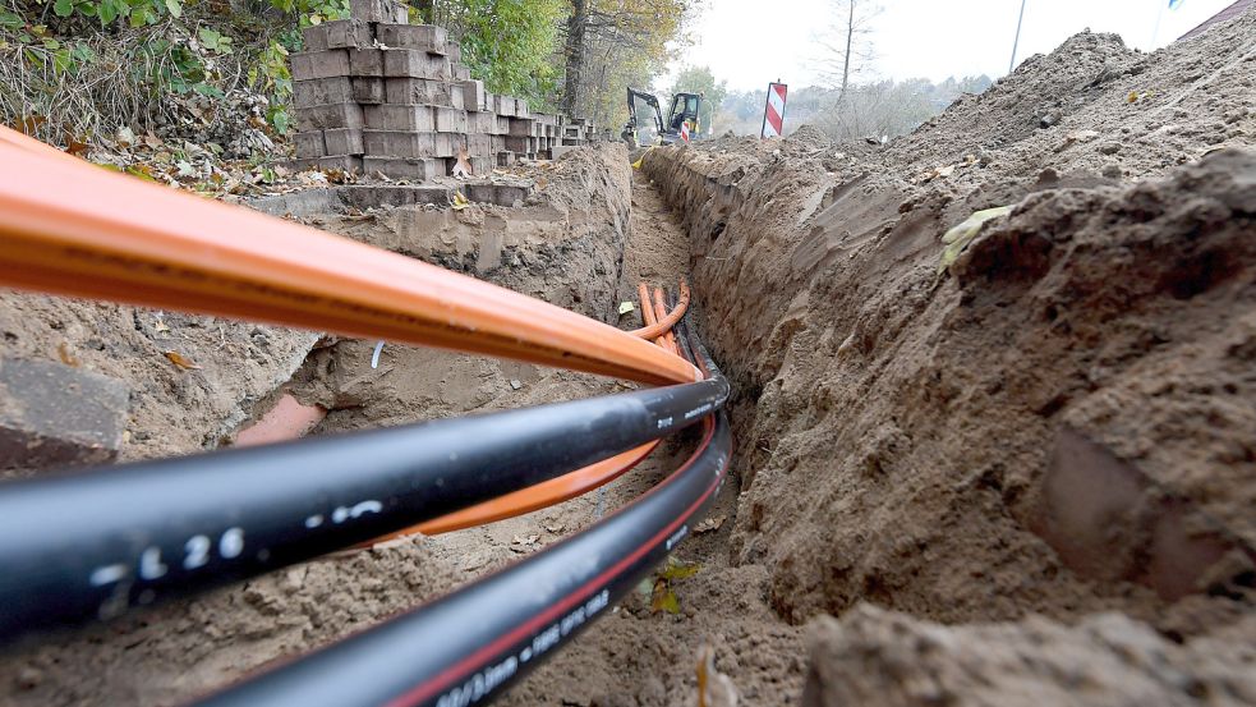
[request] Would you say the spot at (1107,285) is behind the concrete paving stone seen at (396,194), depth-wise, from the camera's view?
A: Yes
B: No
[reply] B
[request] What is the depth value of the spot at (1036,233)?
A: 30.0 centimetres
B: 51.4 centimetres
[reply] B
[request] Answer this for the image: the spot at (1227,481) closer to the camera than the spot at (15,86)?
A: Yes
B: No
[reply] A
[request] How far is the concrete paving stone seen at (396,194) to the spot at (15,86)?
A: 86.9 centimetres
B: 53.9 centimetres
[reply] A
